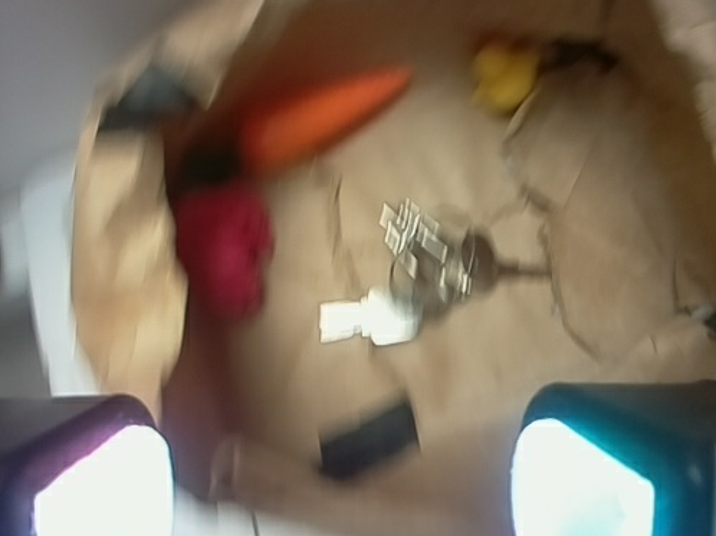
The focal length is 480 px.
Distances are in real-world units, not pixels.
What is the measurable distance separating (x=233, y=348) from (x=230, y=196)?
0.08 meters

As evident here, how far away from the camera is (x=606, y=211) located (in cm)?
25.0

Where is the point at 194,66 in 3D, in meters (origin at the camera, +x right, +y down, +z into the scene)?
(-0.057, -0.071, 0.162)

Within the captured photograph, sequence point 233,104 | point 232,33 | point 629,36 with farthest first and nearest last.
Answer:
1. point 233,104
2. point 629,36
3. point 232,33

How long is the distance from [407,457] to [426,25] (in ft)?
0.70

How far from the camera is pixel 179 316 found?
139 mm

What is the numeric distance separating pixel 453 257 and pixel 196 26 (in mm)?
160

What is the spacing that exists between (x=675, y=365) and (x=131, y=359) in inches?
8.91

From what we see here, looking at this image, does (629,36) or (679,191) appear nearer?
(629,36)

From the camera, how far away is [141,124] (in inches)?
6.31

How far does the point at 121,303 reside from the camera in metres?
0.14

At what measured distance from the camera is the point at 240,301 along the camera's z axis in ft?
0.73

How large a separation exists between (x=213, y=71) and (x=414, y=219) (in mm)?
129

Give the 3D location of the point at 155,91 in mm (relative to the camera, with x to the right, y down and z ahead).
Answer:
(-72, -63, 163)

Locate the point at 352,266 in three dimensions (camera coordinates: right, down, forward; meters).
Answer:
(-0.003, -0.001, 0.248)

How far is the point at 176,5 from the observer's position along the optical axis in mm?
202

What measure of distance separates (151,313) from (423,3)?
178mm

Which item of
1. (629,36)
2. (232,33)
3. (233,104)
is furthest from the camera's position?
(233,104)

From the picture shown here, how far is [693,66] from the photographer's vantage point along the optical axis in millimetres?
149

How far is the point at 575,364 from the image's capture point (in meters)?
0.24

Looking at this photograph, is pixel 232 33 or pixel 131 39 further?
pixel 131 39

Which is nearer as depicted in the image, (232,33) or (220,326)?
(232,33)

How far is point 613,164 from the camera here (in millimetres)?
252
